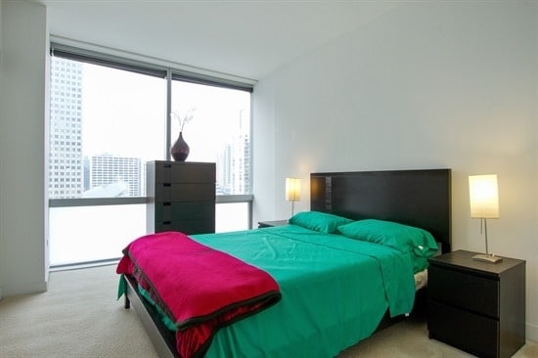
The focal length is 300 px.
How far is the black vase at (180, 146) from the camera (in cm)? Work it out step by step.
Endpoints: (181, 131), (176, 161)
True size ≈ 40.3 cm
Size in pixels = √((181 - 176)² + (161 - 131)²) = 30 px
Distance = focal length × true size / size in pixels = 300 × 40.3 / 30 = 403.0 cm
